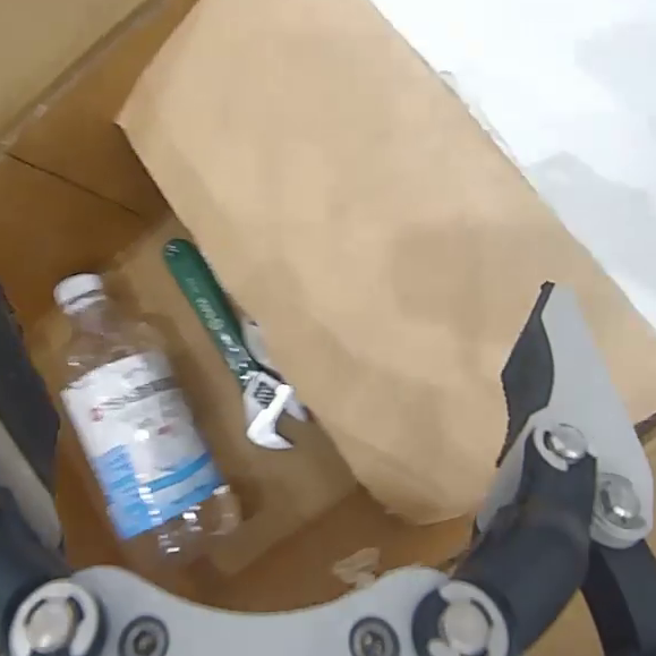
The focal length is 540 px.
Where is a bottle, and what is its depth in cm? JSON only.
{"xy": [155, 470], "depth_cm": 30.4}
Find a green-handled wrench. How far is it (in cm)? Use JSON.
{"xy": [266, 395], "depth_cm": 34.5}
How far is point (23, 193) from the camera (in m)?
0.265
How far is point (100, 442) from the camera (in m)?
0.312
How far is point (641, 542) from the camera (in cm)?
7.9
